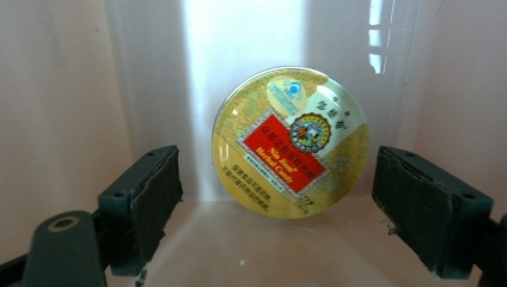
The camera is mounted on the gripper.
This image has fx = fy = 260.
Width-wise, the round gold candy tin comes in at 6.6 cm.
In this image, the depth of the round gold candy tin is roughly 11.0 cm.
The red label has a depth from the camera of 11.5 cm.
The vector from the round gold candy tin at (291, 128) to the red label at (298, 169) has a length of 1.9 cm.
